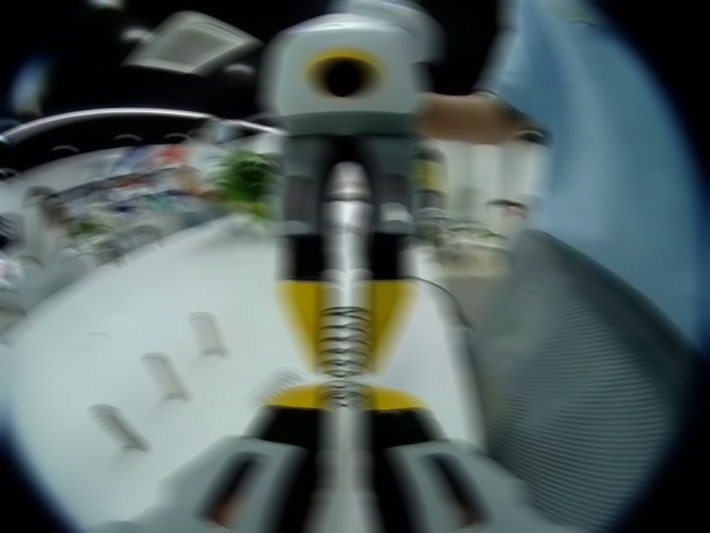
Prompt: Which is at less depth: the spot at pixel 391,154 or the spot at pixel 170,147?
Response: the spot at pixel 391,154

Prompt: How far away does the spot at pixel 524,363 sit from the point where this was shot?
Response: 17.6 centimeters

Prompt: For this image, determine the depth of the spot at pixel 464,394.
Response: 19.6 centimeters

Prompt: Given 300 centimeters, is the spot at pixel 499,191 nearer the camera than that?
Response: nope

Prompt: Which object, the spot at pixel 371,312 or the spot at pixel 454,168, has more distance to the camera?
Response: the spot at pixel 454,168

